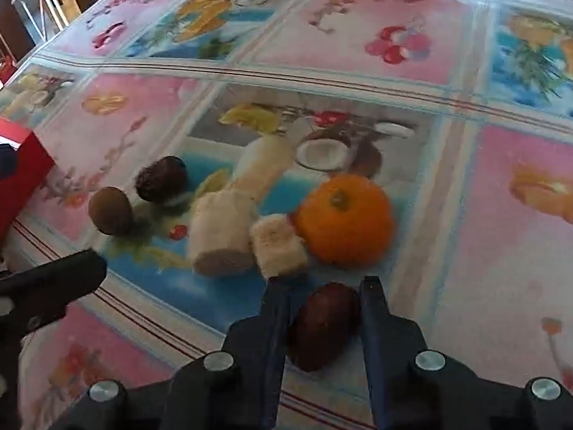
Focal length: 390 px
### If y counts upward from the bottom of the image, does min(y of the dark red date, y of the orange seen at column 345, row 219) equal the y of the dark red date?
yes

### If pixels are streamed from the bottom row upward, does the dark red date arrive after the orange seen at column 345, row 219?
no

